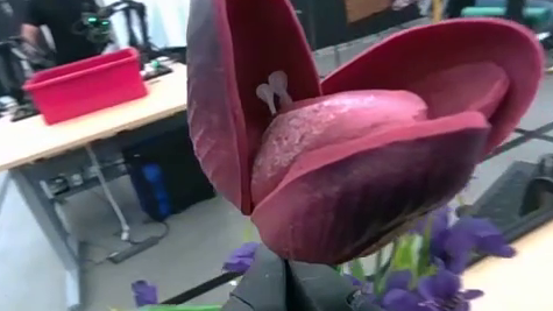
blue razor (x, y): not visible
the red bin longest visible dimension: 19.8 inches
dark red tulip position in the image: <357, 117>
